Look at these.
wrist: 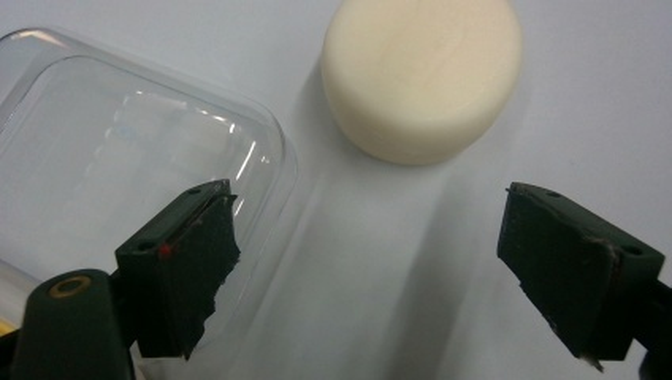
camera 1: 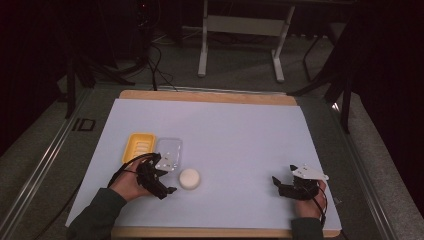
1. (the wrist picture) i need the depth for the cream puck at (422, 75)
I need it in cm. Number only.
10.3
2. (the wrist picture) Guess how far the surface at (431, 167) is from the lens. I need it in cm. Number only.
13.5
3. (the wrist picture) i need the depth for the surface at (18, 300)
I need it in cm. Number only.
13.6
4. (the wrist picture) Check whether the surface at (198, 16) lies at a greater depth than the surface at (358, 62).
yes
